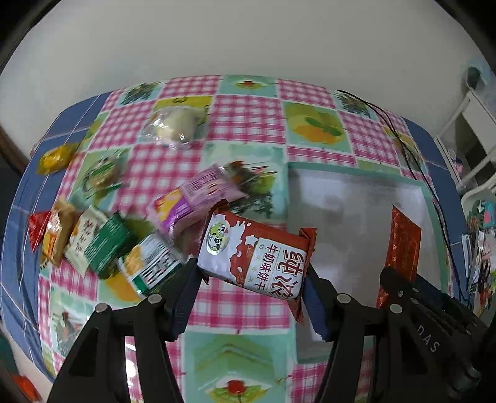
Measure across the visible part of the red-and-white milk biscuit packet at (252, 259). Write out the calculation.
Real size: about 6.3 cm
Opposite edges: (200, 246), (305, 274)
Size in the image = sqrt((305 - 200)^2 + (274 - 246)^2) = 109 px
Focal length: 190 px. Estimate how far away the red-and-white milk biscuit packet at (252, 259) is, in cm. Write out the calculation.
Distance = focal length * real size / size in the image = 190 * 6.3 / 109 = 11.0 cm
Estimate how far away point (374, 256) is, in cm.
21.3
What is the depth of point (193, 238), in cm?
21.5
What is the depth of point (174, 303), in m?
0.07
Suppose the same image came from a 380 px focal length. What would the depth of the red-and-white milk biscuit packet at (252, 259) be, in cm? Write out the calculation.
Distance = focal length * real size / size in the image = 380 * 6.3 / 109 = 22.0 cm
